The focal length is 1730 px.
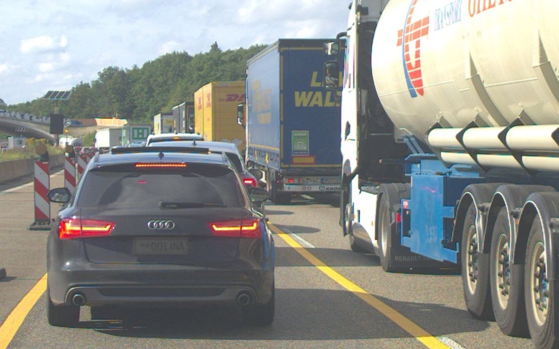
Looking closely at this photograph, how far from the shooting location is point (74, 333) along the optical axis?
1366 cm

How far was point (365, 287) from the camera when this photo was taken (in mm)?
18283

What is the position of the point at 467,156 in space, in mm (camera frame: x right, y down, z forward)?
(1799, -174, 16650)

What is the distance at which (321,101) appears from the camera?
135ft

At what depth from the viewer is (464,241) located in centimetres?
1606

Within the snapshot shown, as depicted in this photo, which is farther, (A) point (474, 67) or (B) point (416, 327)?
(A) point (474, 67)

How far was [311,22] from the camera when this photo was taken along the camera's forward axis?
1620 inches

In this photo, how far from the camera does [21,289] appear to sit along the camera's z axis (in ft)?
58.3

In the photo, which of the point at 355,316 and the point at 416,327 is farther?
the point at 355,316

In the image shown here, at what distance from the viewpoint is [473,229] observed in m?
15.7

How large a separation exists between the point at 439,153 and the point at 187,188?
776 cm

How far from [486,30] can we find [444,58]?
2.36 metres

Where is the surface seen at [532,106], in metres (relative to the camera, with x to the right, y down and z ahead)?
(2.02, -0.54, 13.95)

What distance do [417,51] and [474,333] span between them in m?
5.33

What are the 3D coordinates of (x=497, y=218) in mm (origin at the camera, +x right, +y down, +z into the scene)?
(1791, 358, 14345)

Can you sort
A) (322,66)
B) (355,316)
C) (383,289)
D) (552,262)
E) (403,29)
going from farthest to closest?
1. (322,66)
2. (403,29)
3. (383,289)
4. (355,316)
5. (552,262)

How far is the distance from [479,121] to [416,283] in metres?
2.66

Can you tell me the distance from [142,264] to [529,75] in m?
3.33

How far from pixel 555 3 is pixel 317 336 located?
342 cm

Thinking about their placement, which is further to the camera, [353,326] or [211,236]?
[353,326]

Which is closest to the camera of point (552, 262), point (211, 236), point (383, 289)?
point (552, 262)

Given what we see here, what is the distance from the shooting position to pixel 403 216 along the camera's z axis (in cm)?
2055

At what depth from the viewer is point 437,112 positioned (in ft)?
61.1
